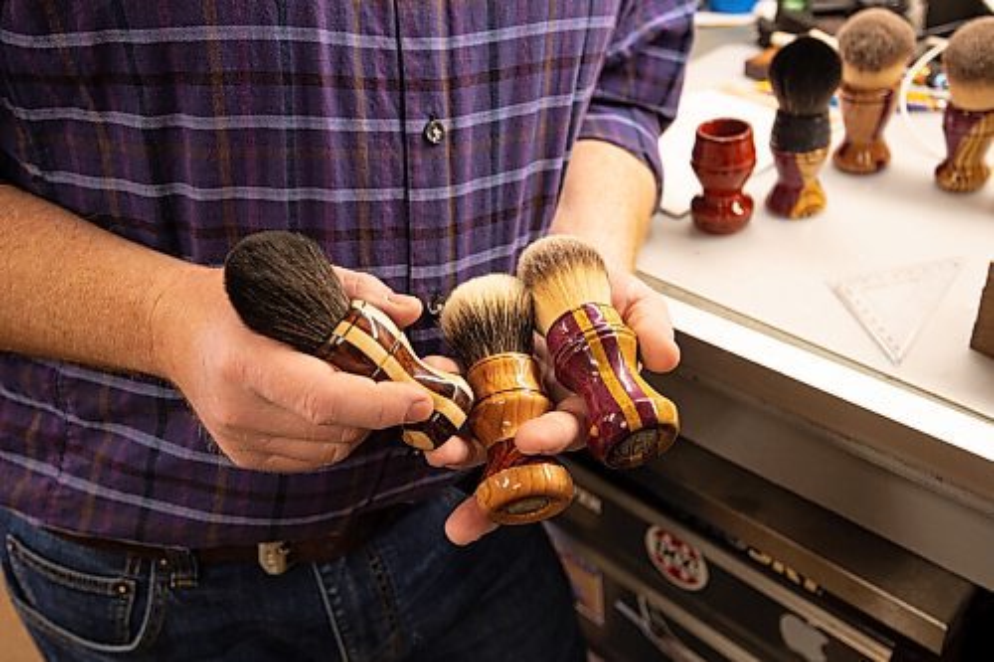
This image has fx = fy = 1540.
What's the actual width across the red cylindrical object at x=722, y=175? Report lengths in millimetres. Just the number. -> 31
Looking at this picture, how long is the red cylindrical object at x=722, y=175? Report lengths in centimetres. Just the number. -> 6.6
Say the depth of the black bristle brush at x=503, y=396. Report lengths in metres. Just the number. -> 0.705
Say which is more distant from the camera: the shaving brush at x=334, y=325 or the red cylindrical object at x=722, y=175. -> red cylindrical object
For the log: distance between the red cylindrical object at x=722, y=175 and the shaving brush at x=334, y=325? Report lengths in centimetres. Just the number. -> 30.4
